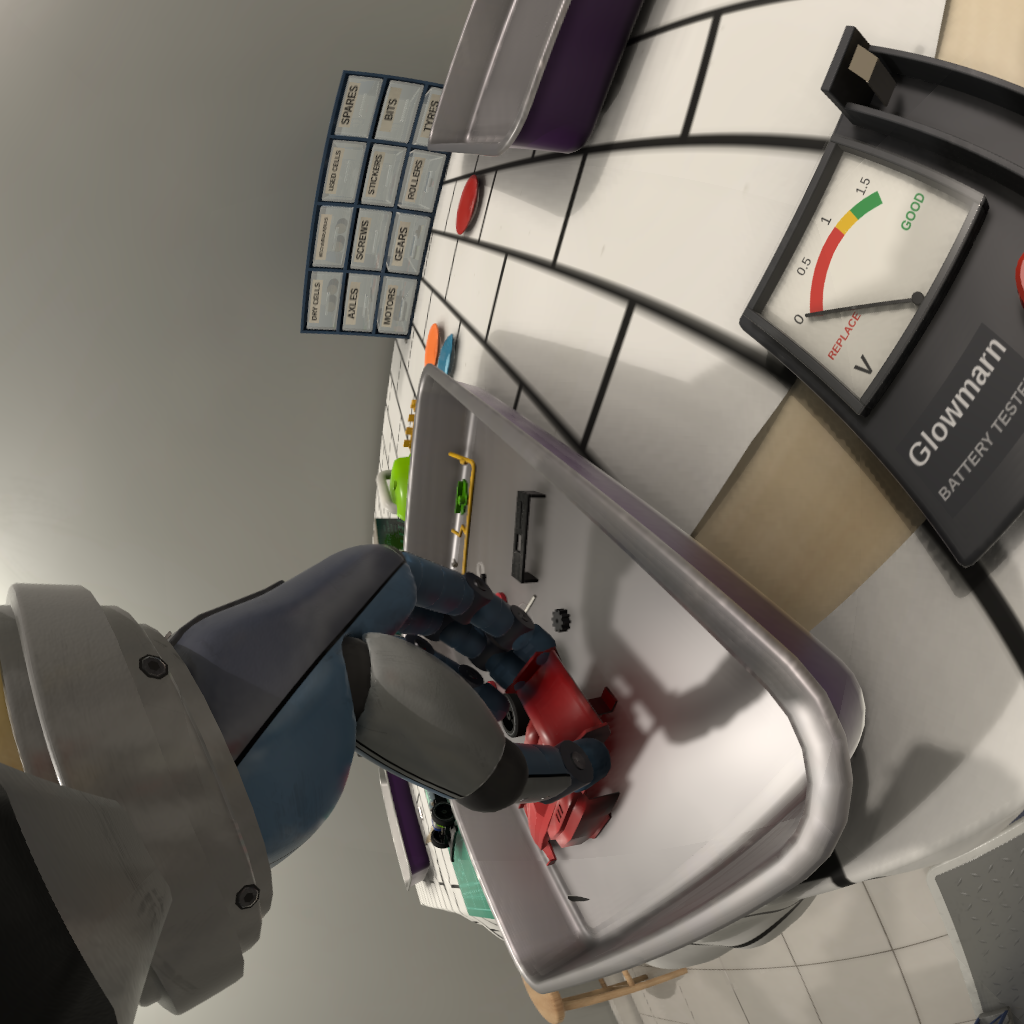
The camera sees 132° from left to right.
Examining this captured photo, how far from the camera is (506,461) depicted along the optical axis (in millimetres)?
244

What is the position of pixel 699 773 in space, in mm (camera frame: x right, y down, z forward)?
(56, 78, 109)

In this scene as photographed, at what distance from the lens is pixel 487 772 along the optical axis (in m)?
0.08

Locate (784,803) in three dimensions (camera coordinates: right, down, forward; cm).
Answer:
(6.8, 7.3, 7.9)

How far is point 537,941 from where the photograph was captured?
0.15m

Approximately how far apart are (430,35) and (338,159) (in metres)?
0.32

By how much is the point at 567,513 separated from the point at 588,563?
0.082ft

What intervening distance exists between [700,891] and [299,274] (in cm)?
80.7

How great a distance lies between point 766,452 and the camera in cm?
9.7

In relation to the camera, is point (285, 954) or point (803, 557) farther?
point (285, 954)

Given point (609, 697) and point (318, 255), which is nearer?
point (609, 697)

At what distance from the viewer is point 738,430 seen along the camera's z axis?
0.10 m

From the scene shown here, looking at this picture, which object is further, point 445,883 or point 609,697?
point 445,883

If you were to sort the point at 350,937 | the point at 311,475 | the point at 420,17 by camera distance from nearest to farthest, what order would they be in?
the point at 420,17
the point at 311,475
the point at 350,937

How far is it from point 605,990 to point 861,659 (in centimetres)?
190.4

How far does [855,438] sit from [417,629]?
5.47 inches

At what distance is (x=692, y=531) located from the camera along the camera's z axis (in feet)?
0.39

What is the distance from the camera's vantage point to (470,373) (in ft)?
1.02

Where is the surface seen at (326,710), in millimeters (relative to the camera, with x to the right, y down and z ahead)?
(-29, 31, 60)

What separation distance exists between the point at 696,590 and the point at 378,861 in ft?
6.50

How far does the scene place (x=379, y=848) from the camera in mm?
1397

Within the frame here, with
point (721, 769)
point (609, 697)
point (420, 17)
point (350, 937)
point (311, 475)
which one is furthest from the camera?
point (350, 937)

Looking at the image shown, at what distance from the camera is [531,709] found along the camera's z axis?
0.15m
